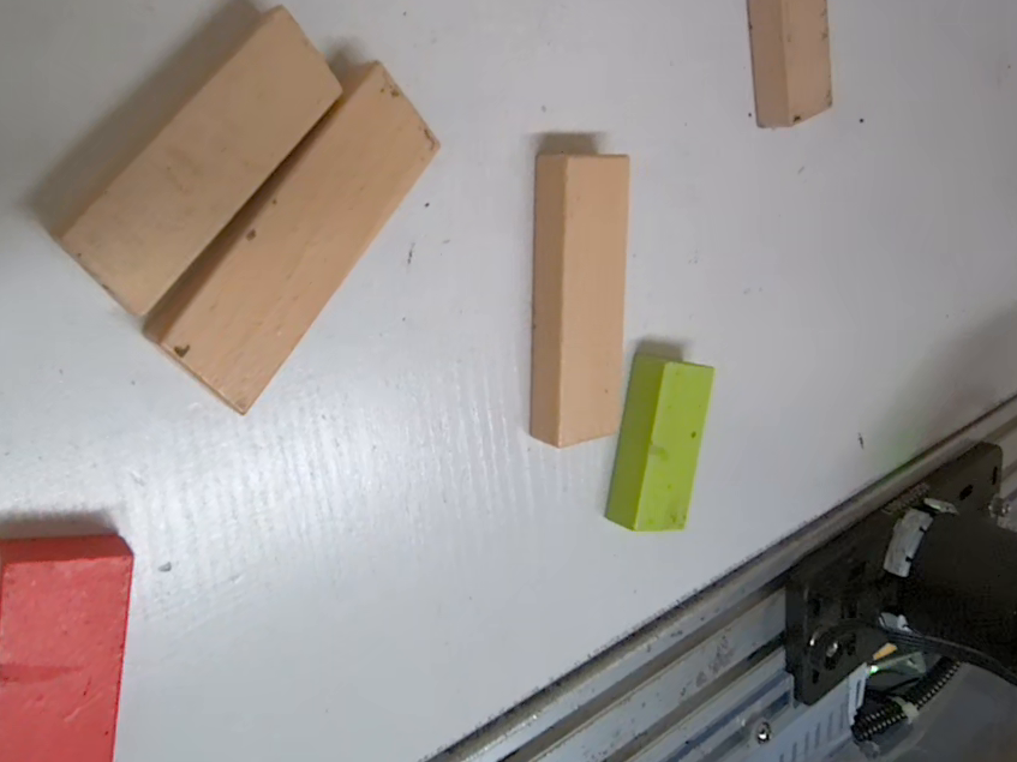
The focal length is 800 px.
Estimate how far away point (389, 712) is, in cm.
25.9
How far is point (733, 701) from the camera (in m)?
0.364
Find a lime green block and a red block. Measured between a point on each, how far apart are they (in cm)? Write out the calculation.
Lime green block: pixel (664, 415), depth ≈ 28.9 cm
Red block: pixel (64, 581), depth ≈ 18.3 cm
Offset in the image plane ≈ 17.5 cm
Depth offset = 28.9 - 18.3 = 10.6 cm
Distance = √(offset in the image plane² + depth offset²) = √(17.5² + 10.6²) = 20.5 cm
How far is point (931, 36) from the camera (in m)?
0.367
